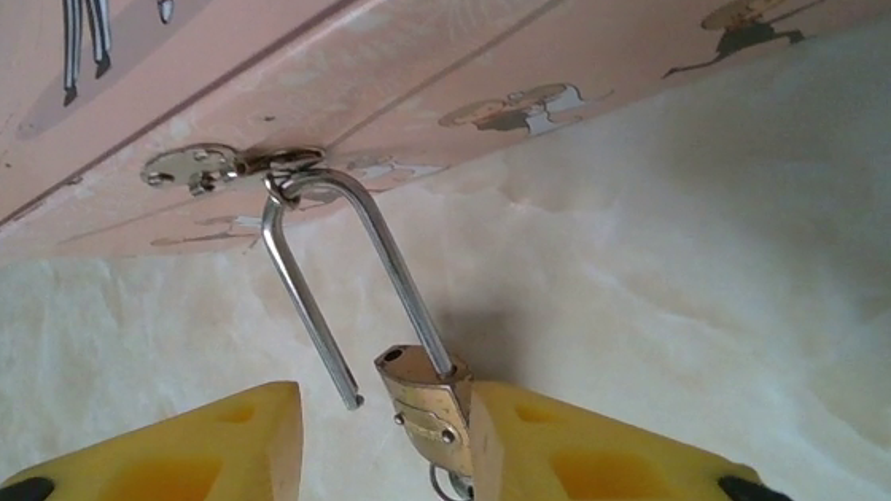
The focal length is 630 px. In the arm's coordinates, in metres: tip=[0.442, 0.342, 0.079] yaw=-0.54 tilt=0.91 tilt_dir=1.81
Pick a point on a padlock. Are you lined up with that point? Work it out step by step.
Padlock: pixel (425, 396)
Going straight down, the gripper lands at: (577, 362)
Offset right in the image ≈ -0.025 m
Offset up in the image ≈ -0.007 m
Image right, in the arm's axes = (cos(yaw), sin(yaw)) = (cos(-0.54), sin(-0.54)) = (0.858, -0.514)
Image up, in the arm's axes = (-sin(yaw), cos(yaw)) = (0.514, 0.858)
Move = offset right × image right + offset up × image up = -0.025 × (0.858, -0.514) + (-0.007) × (0.514, 0.858) = (-0.025, 0.007) m
New position = tip + move = (0.442, 0.342) + (-0.025, 0.007) = (0.417, 0.349) m
Length of the move = √((-0.025)² + 0.007²) = 0.026 m
Lined up (within 0.02 m)? 0.026 ≥ 0.02, so no
